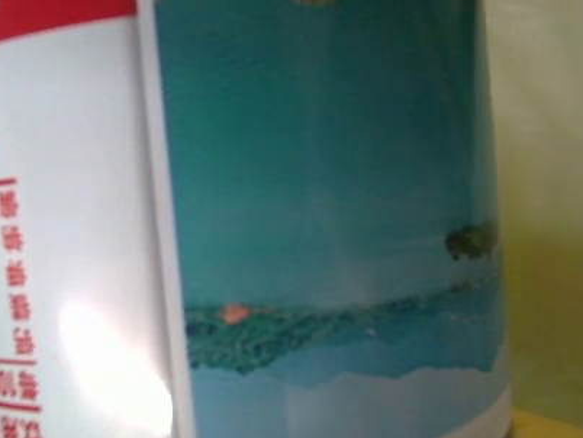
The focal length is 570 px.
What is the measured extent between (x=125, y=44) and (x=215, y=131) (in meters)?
0.01

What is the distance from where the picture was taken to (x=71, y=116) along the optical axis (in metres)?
0.05

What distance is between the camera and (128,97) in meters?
0.05

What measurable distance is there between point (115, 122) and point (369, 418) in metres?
0.04

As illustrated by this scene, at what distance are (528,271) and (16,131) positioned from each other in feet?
1.22

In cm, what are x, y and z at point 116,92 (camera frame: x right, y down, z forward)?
(-1.5, -1.1, 4.9)

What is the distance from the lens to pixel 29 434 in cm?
5.4

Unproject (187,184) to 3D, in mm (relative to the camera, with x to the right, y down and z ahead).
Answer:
(-9, -3, 50)

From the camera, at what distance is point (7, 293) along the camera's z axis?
54mm

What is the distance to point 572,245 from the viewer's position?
0.35 metres

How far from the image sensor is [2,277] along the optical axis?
54 mm

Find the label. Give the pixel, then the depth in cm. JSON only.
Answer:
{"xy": [213, 180], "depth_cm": 5.0}

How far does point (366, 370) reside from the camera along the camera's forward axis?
55 millimetres

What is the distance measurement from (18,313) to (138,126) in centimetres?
2.2

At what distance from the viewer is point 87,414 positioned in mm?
52
